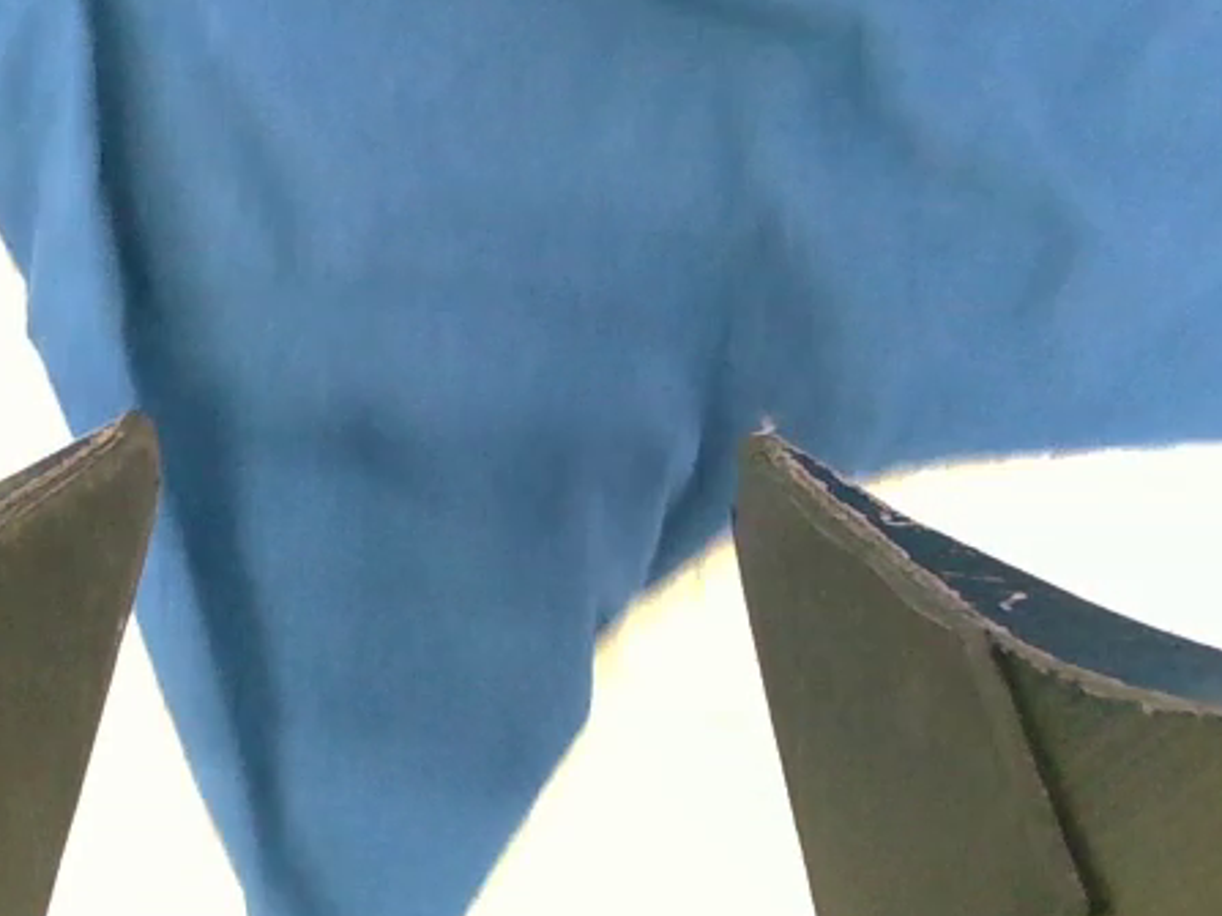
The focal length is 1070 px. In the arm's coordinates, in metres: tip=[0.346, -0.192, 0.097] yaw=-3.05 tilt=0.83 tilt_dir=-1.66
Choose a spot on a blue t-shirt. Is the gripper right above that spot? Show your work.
Blue t-shirt: at (501, 83)
Going straight down, the gripper lands at: (382, 377)
Gap right in the image ≈ 0.025 m
Gap up in the image ≈ 0.063 m
Image right, in the arm's axes = (cos(yaw), sin(yaw)) = (cos(-3.05), sin(-3.05)) = (-0.996, -0.091)
Image up, in the arm's axes = (-sin(yaw), cos(yaw)) = (0.091, -0.996)
Move = gap right · image right + gap up · image up = 0.025 · (-0.996, -0.091) + 0.063 · (0.091, -0.996) = (-0.019, -0.065) m
Goal = tip + move = (0.346, -0.192) + (-0.019, -0.065) = (0.327, -0.257) m
Distance to move = √((-0.019)² + (-0.065)²) = 0.068 m
Lined up (within 0.02 m)? 0.068 ≥ 0.02, so no
